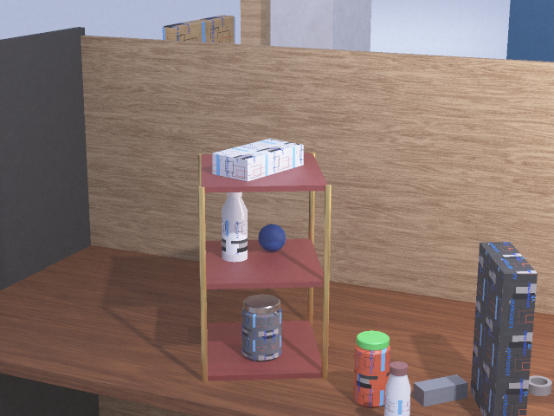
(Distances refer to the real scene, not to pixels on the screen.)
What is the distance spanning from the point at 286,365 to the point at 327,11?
2.399 meters

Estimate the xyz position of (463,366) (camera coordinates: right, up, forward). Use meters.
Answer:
(0.370, -0.313, 2.007)

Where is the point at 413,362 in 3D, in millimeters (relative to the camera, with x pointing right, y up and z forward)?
(272, -309, 2021)

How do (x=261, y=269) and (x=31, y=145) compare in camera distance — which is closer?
(x=261, y=269)

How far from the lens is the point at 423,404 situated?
6.028ft

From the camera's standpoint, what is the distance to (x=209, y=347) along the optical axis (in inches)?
81.31

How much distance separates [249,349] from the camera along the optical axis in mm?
1992

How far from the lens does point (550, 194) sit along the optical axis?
2204mm

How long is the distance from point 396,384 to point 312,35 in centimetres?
266.4

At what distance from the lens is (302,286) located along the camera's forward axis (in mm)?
1899

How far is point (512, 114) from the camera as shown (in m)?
2.194

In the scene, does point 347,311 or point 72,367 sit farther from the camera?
point 347,311

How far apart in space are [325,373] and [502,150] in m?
0.660

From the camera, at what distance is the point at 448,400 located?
1.858 meters

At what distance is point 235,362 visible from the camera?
1.993 m

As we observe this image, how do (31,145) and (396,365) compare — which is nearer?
(396,365)

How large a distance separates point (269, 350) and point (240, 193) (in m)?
0.313
